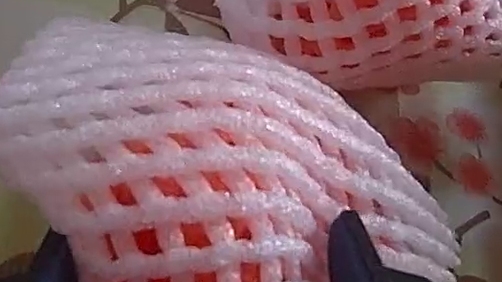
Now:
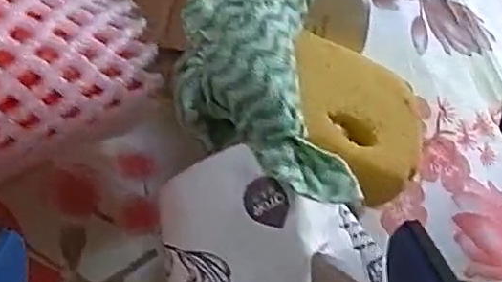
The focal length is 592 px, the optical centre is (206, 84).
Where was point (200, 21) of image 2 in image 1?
out of view
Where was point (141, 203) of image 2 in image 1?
[475, 164]
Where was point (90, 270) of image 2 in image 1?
hidden
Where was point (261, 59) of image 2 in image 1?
out of view
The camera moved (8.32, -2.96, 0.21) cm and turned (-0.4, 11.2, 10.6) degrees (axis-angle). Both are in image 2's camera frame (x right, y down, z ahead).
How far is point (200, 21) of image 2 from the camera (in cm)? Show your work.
In image 1: out of view, so can't triangulate
Depth: about 17.8 cm
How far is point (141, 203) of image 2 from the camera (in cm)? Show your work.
In image 1: (475, 164)
Lens distortion: too large to triangulate
Depth: about 20.7 cm
